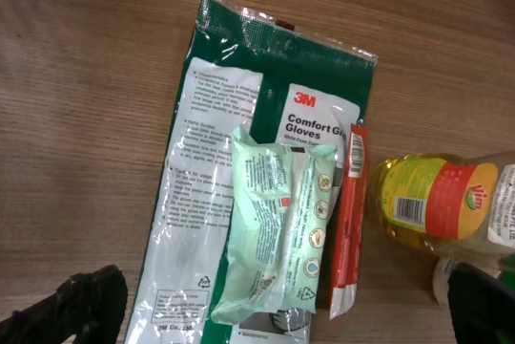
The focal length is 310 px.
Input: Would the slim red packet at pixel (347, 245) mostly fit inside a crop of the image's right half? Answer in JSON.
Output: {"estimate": "yes"}
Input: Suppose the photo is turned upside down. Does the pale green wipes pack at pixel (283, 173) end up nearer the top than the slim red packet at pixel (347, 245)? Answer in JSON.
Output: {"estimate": "no"}
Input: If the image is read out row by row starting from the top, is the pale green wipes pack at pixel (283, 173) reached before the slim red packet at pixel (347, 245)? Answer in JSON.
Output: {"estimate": "yes"}
